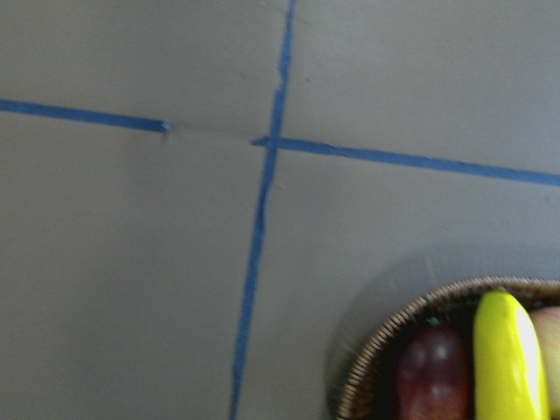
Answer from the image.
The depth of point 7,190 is 32.9 cm.
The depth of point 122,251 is 33.2 cm.
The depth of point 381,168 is 34.4 cm.
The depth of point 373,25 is 34.9 cm.
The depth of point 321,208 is 34.1 cm.
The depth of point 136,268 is 33.2 cm.
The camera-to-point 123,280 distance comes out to 33.1 cm.
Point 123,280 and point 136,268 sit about 1.4 cm from each other.
